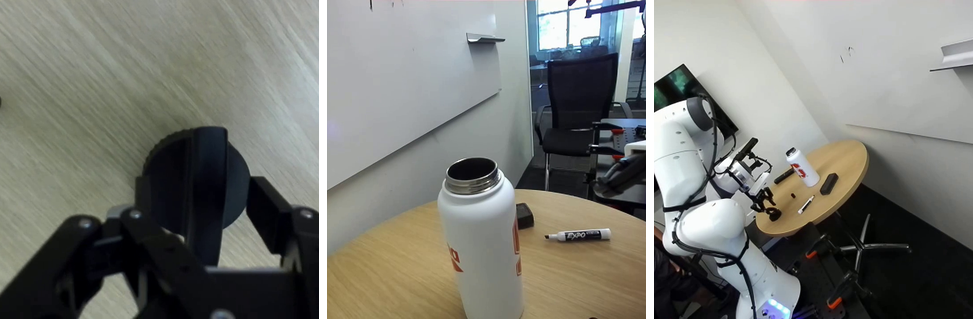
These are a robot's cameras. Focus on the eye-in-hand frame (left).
The z-distance from the camera to point 293,120 is 21cm.
From the viewpoint of this photo, point 108,188 is 22cm away.
In this image, the depth of point 45,143 is roughly 21cm.
Measured from the camera, the closer of point 147,300 and point 76,58 is point 147,300.
Relative to the camera, point 79,39 sits at a depth of 19cm.
Measured from the camera, point 258,107 is 21cm away.
The distance separating point 79,39 and point 108,188 is roughly 10cm.
